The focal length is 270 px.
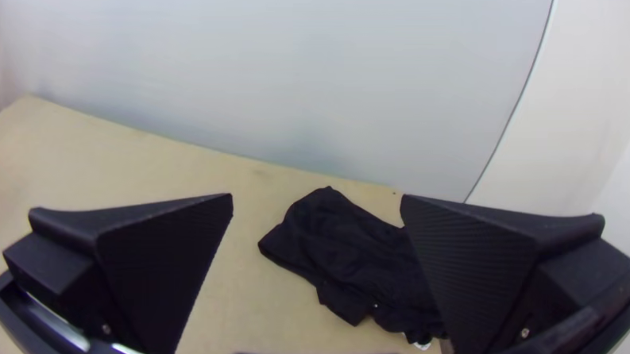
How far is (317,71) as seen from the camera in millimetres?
518

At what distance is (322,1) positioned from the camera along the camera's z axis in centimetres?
43.1

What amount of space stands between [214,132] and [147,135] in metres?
0.166

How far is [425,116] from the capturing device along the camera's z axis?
1.894ft

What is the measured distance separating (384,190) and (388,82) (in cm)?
23.2

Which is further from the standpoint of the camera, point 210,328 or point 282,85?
point 282,85

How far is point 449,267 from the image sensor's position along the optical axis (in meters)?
0.073

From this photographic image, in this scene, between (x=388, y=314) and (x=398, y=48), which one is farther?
(x=398, y=48)

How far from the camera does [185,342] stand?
0.261m

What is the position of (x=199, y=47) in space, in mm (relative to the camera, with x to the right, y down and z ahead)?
(-244, -260, 482)

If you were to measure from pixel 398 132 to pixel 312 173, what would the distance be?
0.219 meters

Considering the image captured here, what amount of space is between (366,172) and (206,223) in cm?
61.1

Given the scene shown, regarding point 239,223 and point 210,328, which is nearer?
point 210,328

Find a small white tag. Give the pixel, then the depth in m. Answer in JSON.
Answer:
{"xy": [425, 346], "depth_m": 0.313}

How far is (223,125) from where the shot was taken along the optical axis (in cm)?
59.4

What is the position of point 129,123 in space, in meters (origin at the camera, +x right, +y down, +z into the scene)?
(-0.493, -0.120, 0.590)

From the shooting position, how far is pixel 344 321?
33.8 cm

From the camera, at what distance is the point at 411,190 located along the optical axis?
2.344 feet
